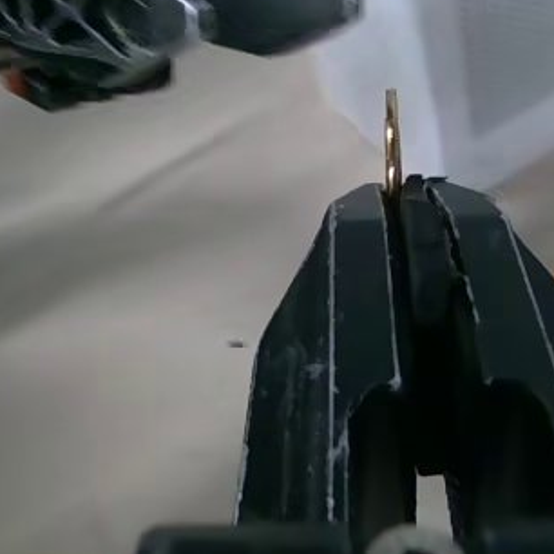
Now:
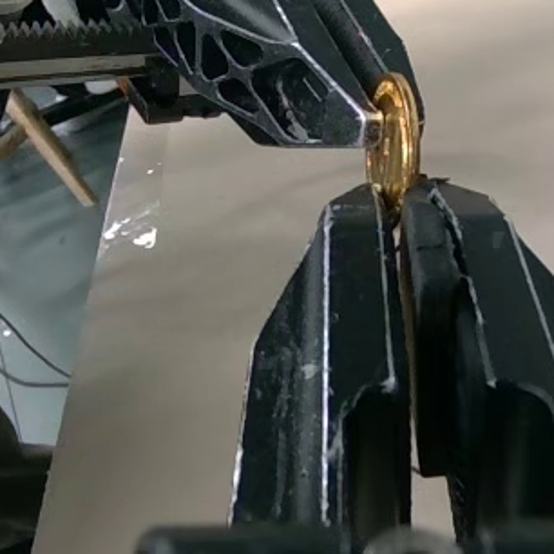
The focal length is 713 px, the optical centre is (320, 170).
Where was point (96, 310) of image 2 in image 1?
out of view
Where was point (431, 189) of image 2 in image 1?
on the gripper
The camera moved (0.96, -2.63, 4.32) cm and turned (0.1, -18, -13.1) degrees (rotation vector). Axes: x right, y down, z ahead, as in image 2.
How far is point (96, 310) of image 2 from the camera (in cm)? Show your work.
Same point in image 1: out of view, so can't triangulate
Depth by eye ~ 34.6 cm
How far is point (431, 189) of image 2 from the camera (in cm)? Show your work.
Same point in image 1: it moves with the camera, so can't triangulate
Depth by eye ~ 8.9 cm
